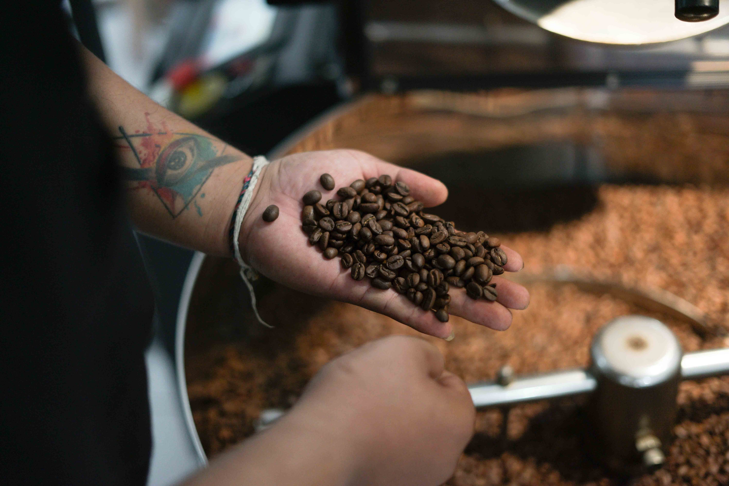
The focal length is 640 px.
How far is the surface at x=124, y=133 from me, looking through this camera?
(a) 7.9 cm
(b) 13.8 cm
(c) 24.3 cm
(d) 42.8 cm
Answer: d
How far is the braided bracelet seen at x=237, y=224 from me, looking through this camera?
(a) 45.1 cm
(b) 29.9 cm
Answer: a
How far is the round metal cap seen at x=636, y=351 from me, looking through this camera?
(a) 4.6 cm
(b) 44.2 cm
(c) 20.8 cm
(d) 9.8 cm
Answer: b
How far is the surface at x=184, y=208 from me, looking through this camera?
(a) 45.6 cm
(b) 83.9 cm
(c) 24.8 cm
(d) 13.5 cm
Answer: a
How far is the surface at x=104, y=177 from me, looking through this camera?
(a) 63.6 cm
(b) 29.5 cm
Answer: b
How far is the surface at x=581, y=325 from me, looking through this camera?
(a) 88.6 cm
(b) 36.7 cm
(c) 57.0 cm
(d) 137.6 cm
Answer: c
